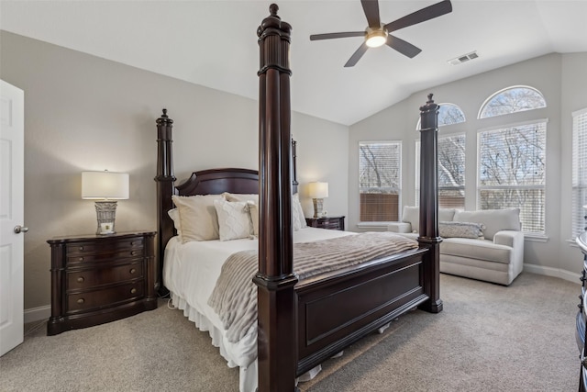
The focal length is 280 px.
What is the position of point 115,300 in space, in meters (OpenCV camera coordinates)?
(-1.71, 1.00, 2.63)

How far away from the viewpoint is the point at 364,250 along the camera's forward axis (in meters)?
2.26

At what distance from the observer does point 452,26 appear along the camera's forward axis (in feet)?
11.0

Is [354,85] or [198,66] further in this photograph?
[354,85]

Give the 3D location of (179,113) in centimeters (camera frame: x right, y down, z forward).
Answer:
(-146, -105, 351)

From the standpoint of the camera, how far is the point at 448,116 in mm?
5145

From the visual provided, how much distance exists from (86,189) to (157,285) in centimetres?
132

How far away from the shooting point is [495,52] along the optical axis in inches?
155

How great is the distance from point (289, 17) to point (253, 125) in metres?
1.59

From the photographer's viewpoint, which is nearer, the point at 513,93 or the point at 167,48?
the point at 167,48

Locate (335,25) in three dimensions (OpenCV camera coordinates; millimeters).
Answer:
(490, -2001, 3229)

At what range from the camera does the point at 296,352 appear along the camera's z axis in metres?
1.62

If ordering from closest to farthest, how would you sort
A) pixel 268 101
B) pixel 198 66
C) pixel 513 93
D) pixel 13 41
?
pixel 268 101, pixel 13 41, pixel 198 66, pixel 513 93

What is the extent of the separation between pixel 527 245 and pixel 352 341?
3896 millimetres

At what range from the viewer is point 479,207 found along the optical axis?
4.73 m

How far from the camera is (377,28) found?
263 centimetres

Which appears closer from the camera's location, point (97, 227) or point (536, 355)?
point (536, 355)

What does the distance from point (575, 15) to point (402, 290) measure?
138 inches

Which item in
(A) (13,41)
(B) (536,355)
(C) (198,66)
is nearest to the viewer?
(B) (536,355)

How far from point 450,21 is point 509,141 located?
2.30 meters

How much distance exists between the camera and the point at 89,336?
2305 millimetres

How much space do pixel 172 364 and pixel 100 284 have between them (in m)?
1.20

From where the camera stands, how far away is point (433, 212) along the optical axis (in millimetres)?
2764
